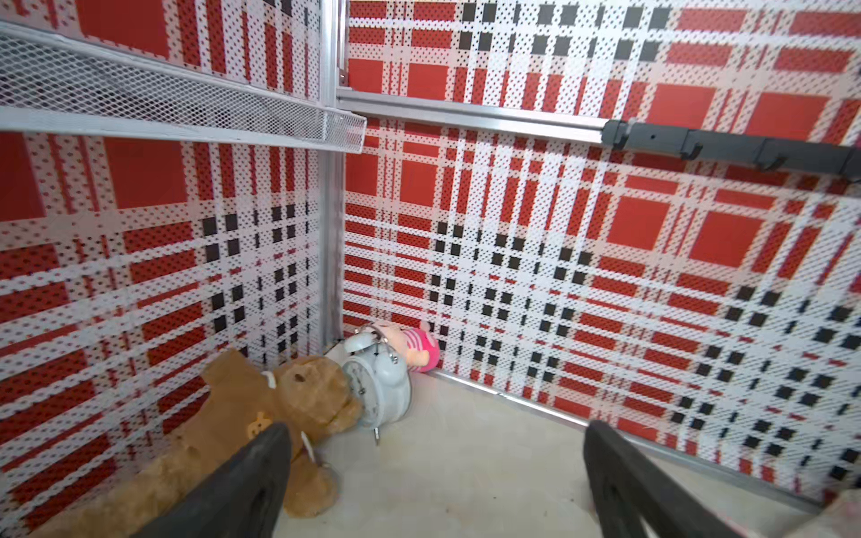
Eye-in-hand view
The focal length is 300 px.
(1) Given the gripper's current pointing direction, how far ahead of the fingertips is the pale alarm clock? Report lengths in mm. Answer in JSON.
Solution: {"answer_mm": 251}
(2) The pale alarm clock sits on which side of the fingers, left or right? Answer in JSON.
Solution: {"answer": "left"}
